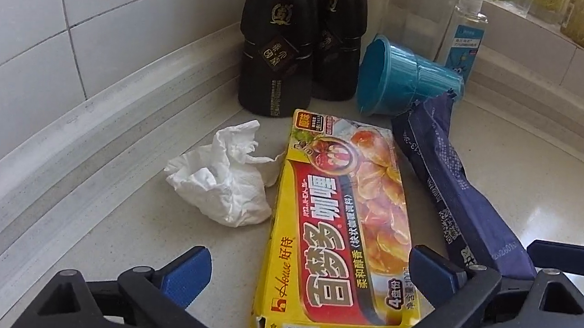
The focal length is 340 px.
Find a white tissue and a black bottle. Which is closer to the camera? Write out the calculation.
White tissue: pixel (218, 177), depth ≈ 17.9 cm
Black bottle: pixel (278, 26), depth ≈ 21.2 cm
Depths: 17.9 < 21.2
Closer to the camera: white tissue
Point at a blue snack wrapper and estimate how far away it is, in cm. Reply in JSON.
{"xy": [470, 228], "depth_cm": 16.3}
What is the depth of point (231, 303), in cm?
16.2
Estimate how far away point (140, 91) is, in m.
0.195
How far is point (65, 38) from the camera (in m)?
0.134
